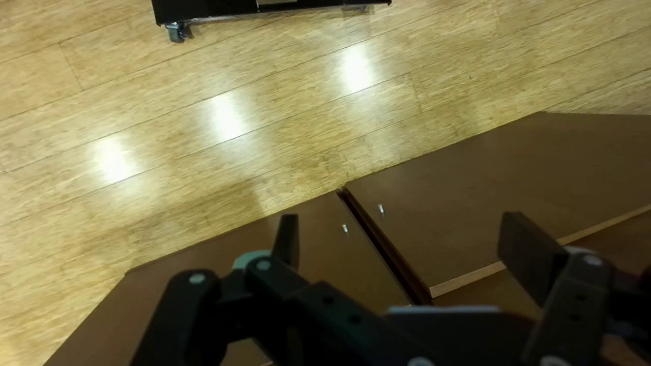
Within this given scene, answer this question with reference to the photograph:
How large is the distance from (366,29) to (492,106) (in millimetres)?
228

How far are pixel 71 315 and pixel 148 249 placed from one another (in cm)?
15.6

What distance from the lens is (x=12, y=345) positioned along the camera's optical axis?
557 mm

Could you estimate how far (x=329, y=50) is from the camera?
523 mm

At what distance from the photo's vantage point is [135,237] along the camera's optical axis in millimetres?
542

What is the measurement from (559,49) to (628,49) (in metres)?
0.117

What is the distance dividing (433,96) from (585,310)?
0.509 metres

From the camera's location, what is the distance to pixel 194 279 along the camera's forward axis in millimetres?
108

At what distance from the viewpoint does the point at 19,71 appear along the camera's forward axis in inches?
18.71

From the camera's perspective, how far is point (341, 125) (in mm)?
548

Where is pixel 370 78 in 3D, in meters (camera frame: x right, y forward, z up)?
(0.061, 0.539, 0.155)

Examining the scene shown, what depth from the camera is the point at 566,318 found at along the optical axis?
84 mm

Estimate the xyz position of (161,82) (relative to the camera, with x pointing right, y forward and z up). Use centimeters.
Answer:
(-22.2, 50.0, 13.8)

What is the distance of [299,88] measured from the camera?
20.81 inches

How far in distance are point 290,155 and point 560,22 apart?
451 millimetres

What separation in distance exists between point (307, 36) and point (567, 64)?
402mm

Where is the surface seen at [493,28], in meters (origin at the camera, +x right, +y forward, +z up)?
(0.244, 0.549, 0.231)

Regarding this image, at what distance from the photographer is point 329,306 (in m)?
0.090
